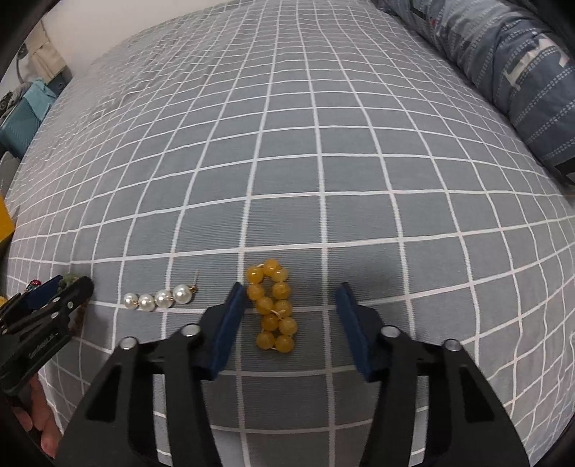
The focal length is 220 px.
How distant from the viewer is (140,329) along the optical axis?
0.358ft

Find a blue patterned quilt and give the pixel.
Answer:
[521,72]

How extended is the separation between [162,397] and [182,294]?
0.072m

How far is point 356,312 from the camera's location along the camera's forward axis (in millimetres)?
87

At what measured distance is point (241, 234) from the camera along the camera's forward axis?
0.134 m

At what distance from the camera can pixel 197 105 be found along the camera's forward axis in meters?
0.214

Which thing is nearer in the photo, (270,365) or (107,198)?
(270,365)

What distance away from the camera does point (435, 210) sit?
0.133 m

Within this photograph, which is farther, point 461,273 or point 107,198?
point 107,198

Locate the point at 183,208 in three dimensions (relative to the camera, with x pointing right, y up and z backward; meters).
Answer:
(-0.080, 0.018, -0.146)

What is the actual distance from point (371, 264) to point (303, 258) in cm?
4.0

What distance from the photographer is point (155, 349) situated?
6.4 cm

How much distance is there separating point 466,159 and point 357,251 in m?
0.152

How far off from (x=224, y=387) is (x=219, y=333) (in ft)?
0.173

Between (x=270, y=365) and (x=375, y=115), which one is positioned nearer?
(x=270, y=365)

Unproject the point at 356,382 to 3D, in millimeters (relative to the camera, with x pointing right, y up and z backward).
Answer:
(33, -78, -95)

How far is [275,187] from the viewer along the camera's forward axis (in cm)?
14.8

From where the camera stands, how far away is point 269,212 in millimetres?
140
